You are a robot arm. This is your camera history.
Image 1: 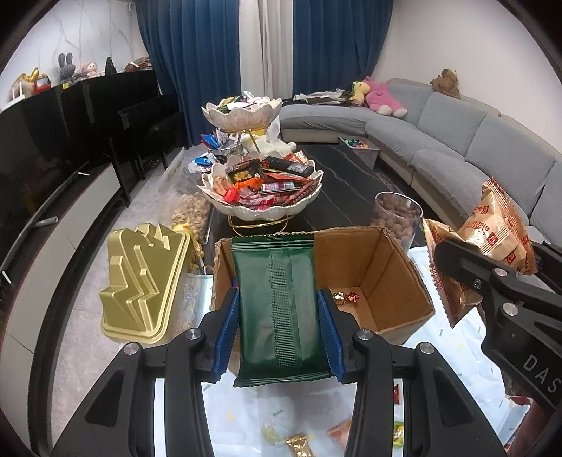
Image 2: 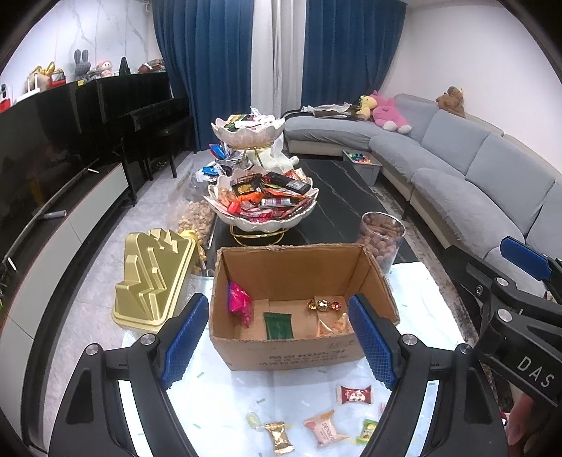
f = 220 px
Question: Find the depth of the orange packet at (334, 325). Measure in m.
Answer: 0.335 meters

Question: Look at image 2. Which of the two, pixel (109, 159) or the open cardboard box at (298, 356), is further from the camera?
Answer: pixel (109, 159)

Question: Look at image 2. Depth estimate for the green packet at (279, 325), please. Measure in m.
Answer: 0.360 meters

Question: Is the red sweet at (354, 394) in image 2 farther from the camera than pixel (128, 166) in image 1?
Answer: no

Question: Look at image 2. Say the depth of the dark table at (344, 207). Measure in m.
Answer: 0.693 meters

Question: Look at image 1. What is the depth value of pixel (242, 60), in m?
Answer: 1.702 meters

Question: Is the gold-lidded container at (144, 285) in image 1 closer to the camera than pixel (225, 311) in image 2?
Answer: yes

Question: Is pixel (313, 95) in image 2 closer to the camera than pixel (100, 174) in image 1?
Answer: no

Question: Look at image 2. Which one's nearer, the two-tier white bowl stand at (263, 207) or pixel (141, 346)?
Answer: pixel (141, 346)

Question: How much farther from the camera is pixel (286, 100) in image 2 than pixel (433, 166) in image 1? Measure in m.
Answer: 1.258 meters

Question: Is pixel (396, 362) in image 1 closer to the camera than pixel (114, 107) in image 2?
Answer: yes

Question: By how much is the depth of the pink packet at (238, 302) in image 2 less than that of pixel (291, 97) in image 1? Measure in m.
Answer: 1.774 meters

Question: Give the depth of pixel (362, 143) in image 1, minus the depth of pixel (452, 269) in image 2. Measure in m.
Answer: 1.505 meters

